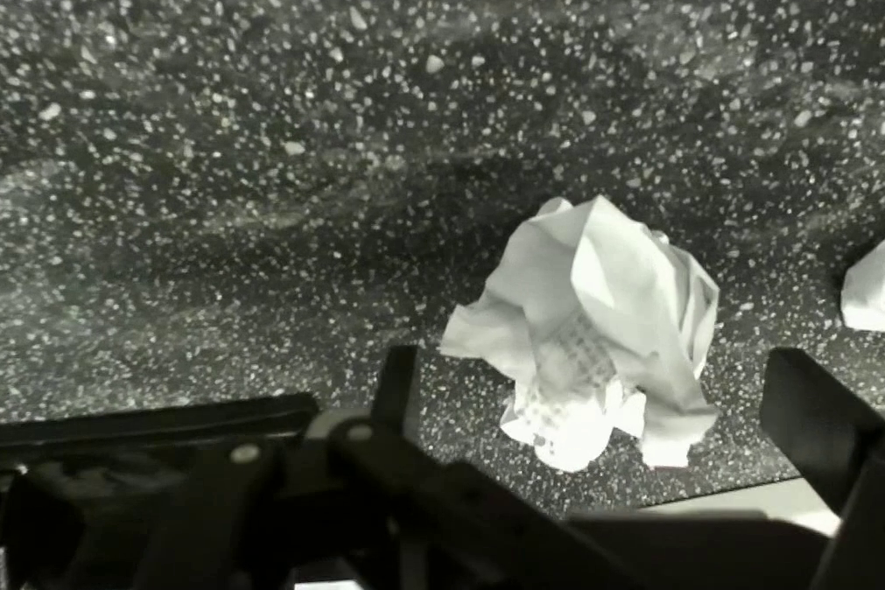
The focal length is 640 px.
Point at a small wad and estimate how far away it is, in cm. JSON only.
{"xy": [610, 291], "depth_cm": 15.3}
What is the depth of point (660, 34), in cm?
15.6
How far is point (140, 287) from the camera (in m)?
0.218
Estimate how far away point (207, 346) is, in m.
0.239
